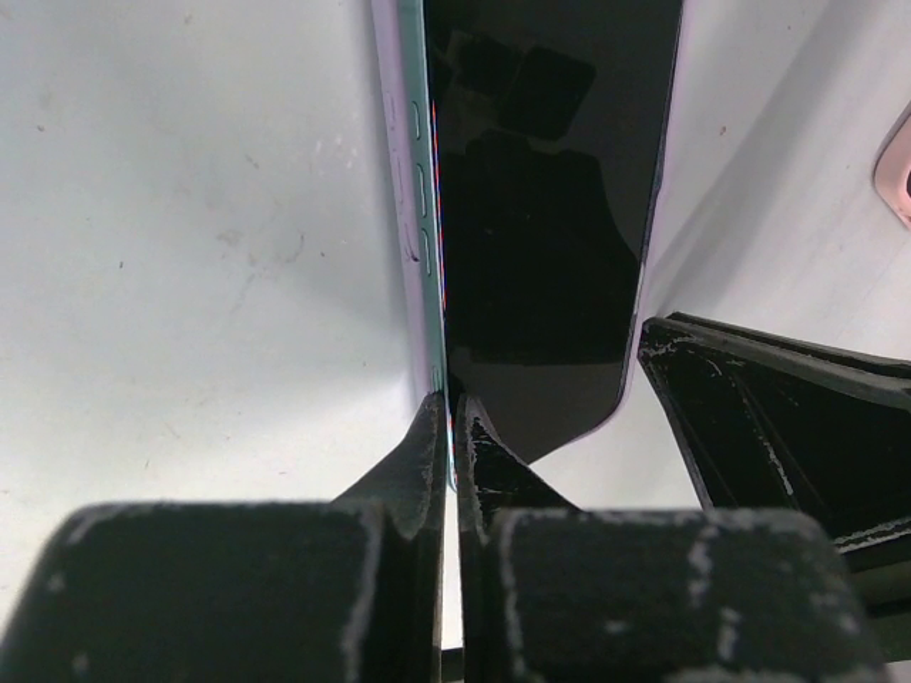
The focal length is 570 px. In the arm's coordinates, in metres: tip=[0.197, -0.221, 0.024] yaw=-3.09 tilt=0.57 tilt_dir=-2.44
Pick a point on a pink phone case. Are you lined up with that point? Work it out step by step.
Pink phone case: pixel (890, 171)
Spot straight below the gripper: (426, 376)
Offset right in the picture ≈ 0.195 m
Offset up in the picture ≈ 0.033 m
Picture right, in the arm's axes = (cos(yaw), sin(yaw)) = (cos(-3.09), sin(-3.09)) = (-0.999, -0.052)
Picture up, in the arm's axes = (-sin(yaw), cos(yaw)) = (0.052, -0.999)
Move = offset right * picture right + offset up * picture up = 0.195 * (-0.999, -0.052) + 0.033 * (0.052, -0.999) = (-0.193, -0.043) m
New position = tip + move = (0.197, -0.221) + (-0.193, -0.043) = (0.004, -0.264) m
Length of the move = sqrt((-0.193)^2 + (-0.043)^2) = 0.198 m
Lined up (within 0.02 m)? 0.198 >= 0.02, so no
